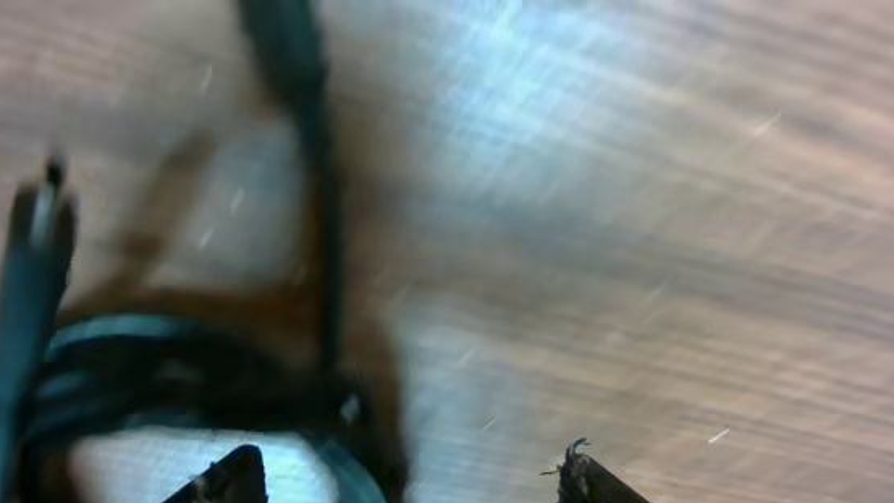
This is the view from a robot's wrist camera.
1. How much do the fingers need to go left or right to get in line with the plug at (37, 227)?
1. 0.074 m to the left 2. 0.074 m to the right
1
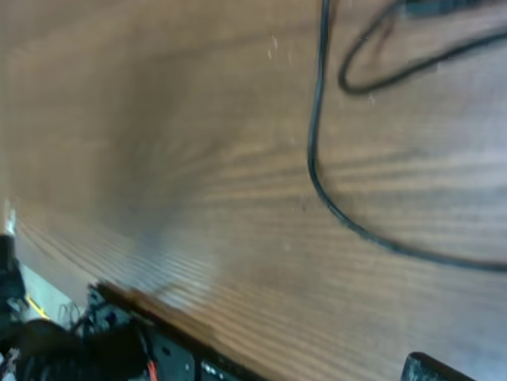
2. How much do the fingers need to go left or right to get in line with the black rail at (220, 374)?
0.014 m to the right
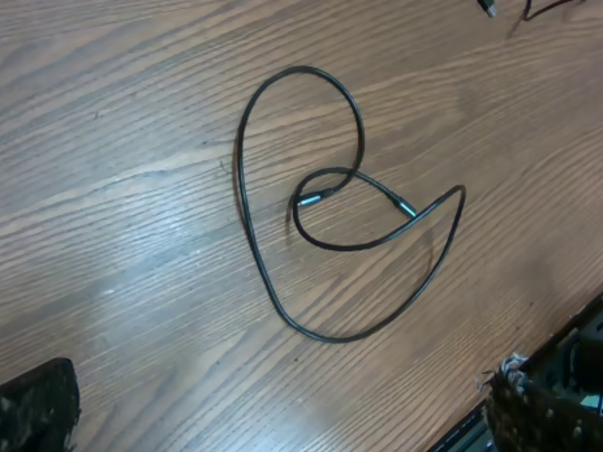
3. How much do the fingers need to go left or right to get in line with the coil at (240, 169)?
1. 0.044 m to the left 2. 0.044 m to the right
1
